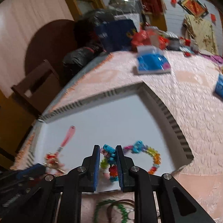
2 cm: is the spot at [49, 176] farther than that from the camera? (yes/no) Yes.
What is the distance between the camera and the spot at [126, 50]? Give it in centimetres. 66.7 cm from the camera.
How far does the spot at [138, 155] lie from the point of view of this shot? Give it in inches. It's 6.9 in away.
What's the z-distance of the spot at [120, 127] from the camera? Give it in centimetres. 22.8 cm from the camera.
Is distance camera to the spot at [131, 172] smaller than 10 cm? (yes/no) Yes.
